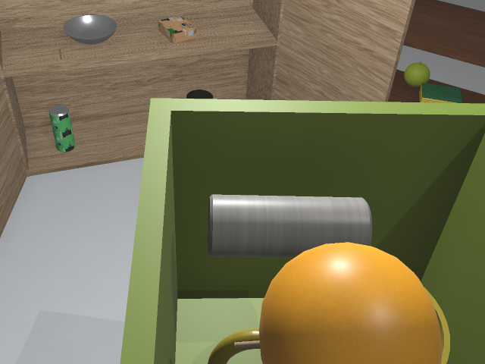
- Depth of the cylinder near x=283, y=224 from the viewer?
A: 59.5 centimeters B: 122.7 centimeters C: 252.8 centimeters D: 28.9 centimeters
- D
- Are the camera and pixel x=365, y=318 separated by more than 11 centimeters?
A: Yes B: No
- A
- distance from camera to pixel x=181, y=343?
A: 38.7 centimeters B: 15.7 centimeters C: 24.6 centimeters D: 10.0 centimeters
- A
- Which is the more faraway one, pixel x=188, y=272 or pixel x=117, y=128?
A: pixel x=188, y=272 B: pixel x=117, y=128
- B
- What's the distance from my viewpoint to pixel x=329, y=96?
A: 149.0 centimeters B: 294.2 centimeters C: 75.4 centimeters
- A
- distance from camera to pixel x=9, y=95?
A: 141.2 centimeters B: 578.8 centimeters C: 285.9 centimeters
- A
